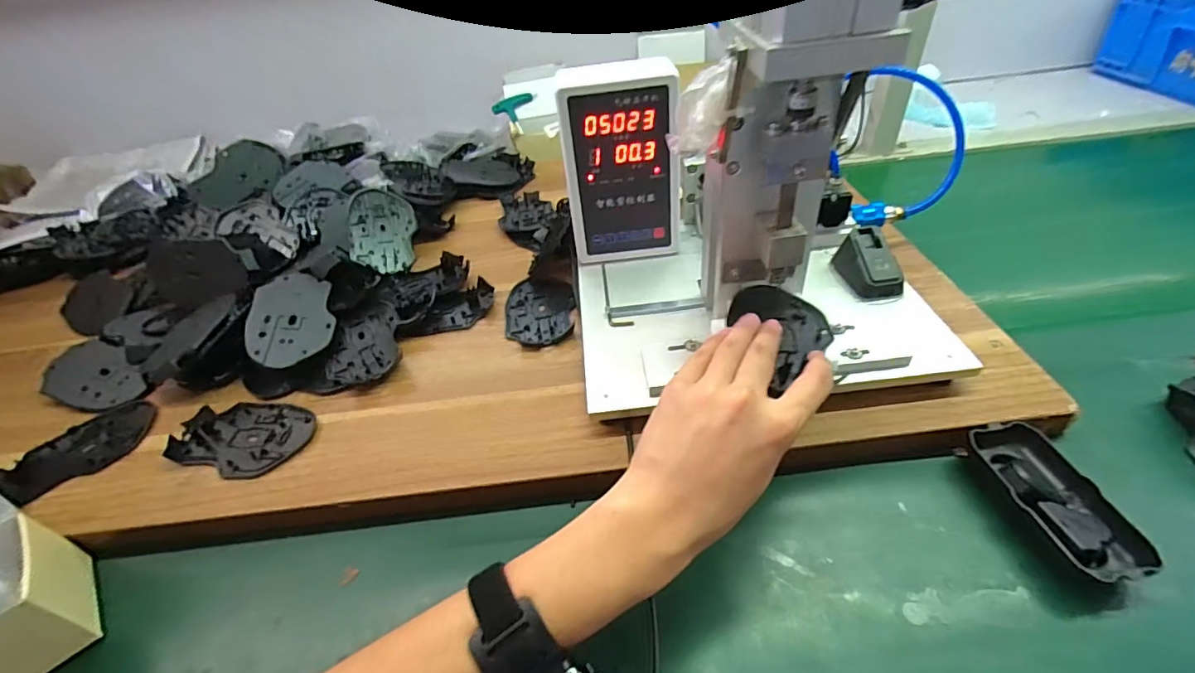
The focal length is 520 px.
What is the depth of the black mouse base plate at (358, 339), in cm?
50.8
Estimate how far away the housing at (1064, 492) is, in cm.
34.2
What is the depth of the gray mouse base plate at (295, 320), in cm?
50.3
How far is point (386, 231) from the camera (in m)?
0.608
